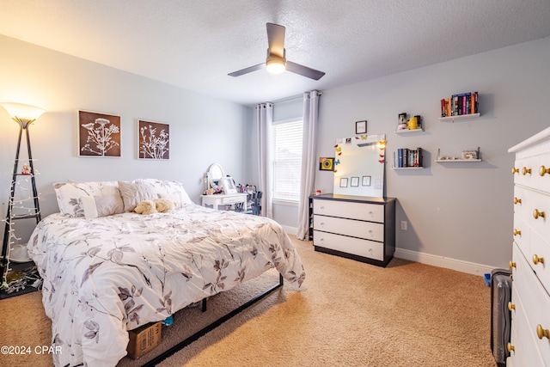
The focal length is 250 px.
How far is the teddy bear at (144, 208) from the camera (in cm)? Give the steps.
Edge pixels: (133, 210), (156, 207)
Physical size ~ 24.9 cm
Size in pixels = sqrt((156 - 133)**2 + (210 - 207)**2) = 23 px
Depth = focal length * physical size / size in pixels = 250 * 24.9 / 23 = 270.7 cm
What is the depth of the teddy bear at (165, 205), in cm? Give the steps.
Edge pixels: (155, 205), (174, 205)
Physical size ~ 22.5 cm
Size in pixels = 174 - 155 = 19 px
Depth = focal length * physical size / size in pixels = 250 * 22.5 / 19 = 296.1 cm
